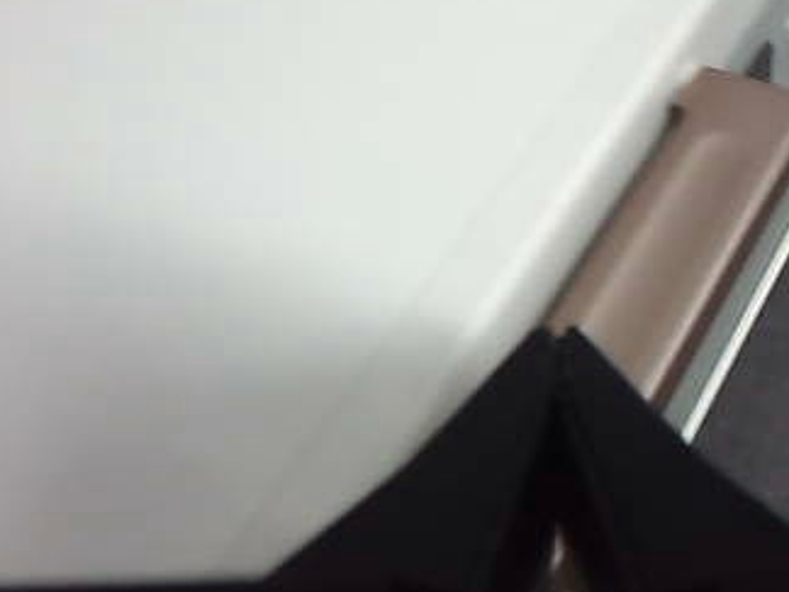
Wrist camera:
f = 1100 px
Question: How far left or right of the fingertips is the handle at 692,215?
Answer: 2.4 centimetres right.

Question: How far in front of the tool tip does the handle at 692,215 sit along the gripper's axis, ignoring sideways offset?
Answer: 8.0 centimetres.

